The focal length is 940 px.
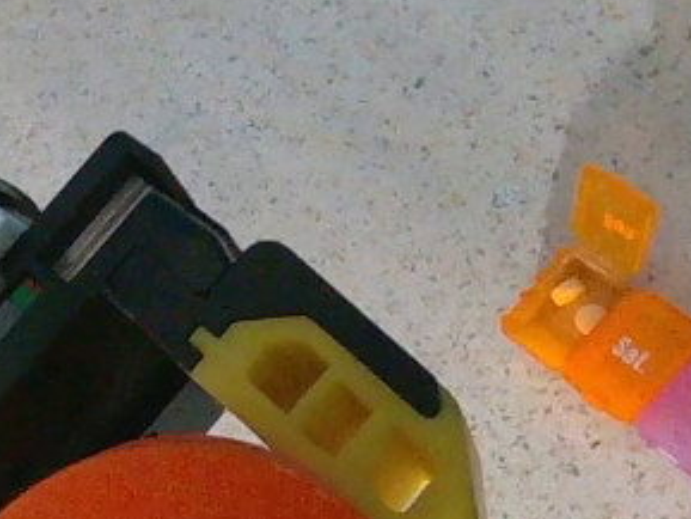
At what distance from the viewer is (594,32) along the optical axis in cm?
38.8

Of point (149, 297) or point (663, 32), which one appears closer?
point (149, 297)

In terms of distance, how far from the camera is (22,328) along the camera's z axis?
0.498 ft

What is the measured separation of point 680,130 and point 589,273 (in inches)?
2.46

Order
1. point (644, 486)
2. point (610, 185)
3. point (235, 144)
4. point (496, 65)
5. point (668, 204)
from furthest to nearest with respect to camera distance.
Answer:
point (235, 144) > point (496, 65) > point (668, 204) > point (644, 486) > point (610, 185)

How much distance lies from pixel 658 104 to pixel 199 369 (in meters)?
0.272

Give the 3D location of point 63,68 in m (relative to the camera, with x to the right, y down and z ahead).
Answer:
(-0.150, -0.102, 0.496)

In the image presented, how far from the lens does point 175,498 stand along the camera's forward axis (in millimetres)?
80

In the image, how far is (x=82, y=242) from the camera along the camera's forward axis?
6.32 inches

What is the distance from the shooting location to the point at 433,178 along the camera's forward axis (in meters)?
0.396

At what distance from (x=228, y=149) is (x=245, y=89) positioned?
2.9cm

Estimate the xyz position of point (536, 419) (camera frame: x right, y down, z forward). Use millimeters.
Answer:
(69, 59, 353)

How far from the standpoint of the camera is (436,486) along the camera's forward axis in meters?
0.145

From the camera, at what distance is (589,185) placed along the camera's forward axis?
319mm

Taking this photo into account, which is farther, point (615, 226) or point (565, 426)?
point (565, 426)

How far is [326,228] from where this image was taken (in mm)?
408

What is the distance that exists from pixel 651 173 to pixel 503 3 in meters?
0.096

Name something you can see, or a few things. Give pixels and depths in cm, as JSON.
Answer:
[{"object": "containers", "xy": [685, 376], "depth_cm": 31.5}]
